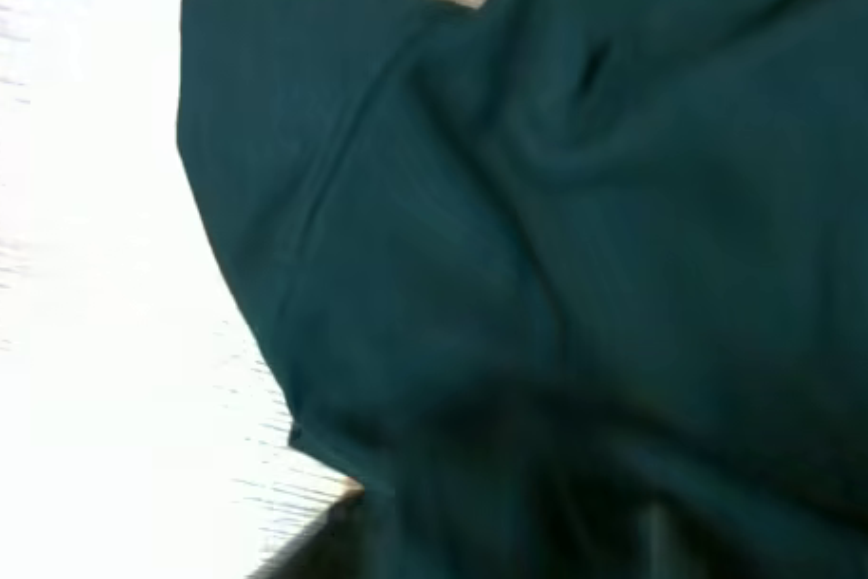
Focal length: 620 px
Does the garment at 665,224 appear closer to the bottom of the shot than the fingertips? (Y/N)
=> N.
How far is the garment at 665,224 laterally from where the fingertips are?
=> Right: 45 millimeters.
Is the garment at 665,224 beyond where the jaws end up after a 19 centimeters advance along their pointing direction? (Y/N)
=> N.
